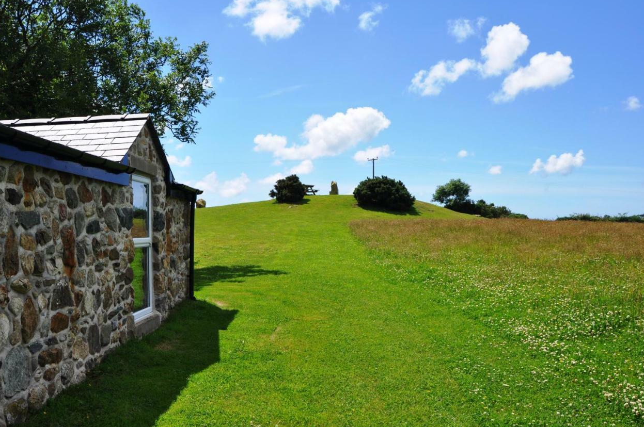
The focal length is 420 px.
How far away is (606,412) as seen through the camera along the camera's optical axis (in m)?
6.49

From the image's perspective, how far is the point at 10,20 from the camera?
15.9 metres

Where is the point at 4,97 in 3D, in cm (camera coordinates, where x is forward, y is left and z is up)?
(1481, 1114, 409)

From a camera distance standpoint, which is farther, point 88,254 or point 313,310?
point 313,310

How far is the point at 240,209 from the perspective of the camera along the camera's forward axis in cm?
4527

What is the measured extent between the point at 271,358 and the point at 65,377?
3.47m

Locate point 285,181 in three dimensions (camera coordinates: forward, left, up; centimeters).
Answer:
(4846, 414, 368)

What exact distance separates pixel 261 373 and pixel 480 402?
3617mm

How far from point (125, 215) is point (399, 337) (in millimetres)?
6437

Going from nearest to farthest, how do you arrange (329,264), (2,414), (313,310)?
(2,414) → (313,310) → (329,264)

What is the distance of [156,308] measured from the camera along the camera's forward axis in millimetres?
9138

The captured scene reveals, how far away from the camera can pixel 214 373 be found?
7082mm

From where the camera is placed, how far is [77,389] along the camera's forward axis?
19.1ft

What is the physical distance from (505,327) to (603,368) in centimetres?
246

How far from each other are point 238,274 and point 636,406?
14.3 meters

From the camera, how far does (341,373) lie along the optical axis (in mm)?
7616

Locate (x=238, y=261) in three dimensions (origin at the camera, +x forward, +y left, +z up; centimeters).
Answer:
(2214, 437, -250)

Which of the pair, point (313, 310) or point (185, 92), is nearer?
point (313, 310)

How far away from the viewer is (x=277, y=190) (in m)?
48.6

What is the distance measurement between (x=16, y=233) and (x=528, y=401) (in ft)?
25.0

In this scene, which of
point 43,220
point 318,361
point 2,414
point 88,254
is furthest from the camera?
point 318,361

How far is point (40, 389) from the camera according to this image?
5.21 m

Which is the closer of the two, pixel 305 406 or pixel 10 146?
pixel 10 146
